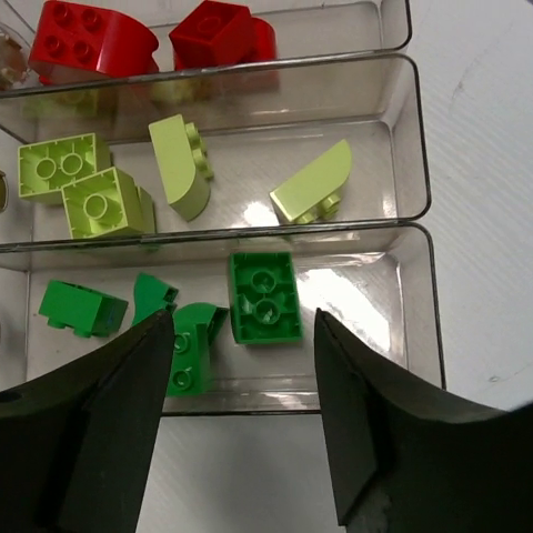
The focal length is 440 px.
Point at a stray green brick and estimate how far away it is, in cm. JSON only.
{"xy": [52, 163], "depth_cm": 25.0}
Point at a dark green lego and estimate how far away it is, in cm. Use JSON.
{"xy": [262, 278], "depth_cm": 22.8}
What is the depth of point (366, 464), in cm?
8.0
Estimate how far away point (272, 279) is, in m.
0.226
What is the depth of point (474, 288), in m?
0.235
